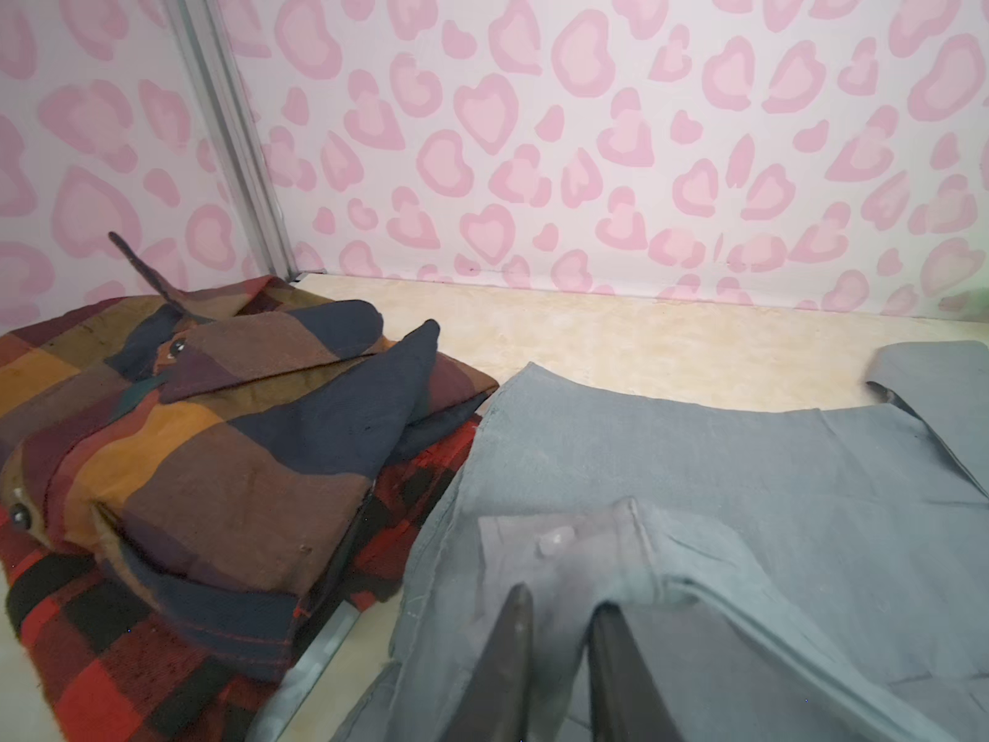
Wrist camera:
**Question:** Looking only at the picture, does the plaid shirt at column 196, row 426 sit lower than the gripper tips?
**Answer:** No.

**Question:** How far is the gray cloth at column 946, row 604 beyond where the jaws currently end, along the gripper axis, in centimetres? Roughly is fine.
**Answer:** 10 centimetres.

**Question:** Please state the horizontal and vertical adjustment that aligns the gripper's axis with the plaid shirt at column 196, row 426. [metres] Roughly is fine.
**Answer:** Left by 0.17 metres, down by 0.02 metres.

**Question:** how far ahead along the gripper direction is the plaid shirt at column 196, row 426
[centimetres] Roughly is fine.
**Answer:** 10 centimetres.

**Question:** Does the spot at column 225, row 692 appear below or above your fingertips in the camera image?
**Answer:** Below.

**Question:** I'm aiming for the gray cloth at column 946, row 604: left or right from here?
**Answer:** Right.

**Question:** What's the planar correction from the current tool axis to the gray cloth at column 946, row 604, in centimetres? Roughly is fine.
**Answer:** Right by 24 centimetres, down by 14 centimetres.

